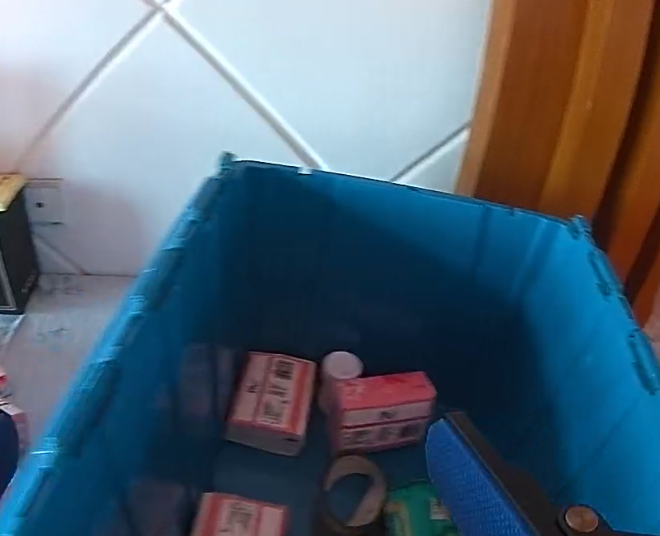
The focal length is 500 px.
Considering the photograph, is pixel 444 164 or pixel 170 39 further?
pixel 444 164

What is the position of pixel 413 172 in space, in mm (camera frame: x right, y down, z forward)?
(135, -150, 774)

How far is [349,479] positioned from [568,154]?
1.684 feet

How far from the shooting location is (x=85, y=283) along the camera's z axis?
2.481ft

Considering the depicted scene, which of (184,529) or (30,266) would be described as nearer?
(184,529)

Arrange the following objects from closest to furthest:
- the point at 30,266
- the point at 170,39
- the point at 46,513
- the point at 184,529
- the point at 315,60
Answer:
1. the point at 46,513
2. the point at 184,529
3. the point at 170,39
4. the point at 315,60
5. the point at 30,266

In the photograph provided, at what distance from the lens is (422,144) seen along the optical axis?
0.748 meters

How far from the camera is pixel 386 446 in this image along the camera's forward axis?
0.571m

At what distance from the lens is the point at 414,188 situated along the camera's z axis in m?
0.523

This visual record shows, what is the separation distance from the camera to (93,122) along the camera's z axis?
2.090ft

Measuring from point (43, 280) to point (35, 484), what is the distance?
2.191 ft

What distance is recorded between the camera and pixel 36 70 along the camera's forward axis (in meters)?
0.570

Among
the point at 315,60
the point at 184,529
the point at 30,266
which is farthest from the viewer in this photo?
the point at 30,266

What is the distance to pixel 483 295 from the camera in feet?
1.875

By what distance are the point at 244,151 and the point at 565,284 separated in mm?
475

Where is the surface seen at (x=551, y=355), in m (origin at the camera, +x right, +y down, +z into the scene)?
(0.240, 0.090, 0.486)

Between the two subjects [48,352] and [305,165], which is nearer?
[48,352]

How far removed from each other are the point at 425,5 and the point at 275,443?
0.607 meters

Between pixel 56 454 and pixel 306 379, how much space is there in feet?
1.377

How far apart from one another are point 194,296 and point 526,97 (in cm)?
49.8

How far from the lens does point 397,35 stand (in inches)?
25.22

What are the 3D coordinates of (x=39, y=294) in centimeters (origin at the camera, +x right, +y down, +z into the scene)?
(-47.5, 4.5, 71.5)

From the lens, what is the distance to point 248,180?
0.517 m
